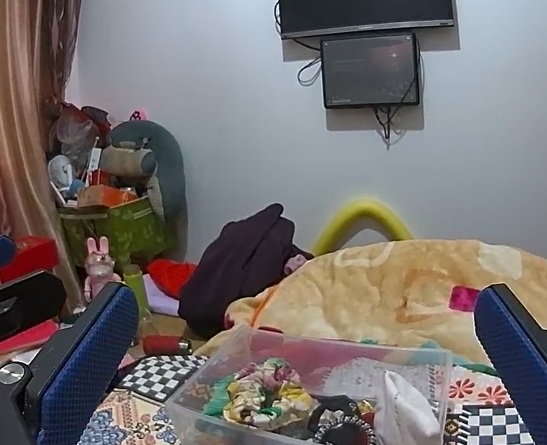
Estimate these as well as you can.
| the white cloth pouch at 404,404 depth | 1.0 ft. |
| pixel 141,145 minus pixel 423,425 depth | 5.5 ft. |
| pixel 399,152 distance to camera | 5.3 ft. |
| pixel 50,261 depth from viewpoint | 4.0 ft. |
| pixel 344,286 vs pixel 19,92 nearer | Pixel 344,286. |
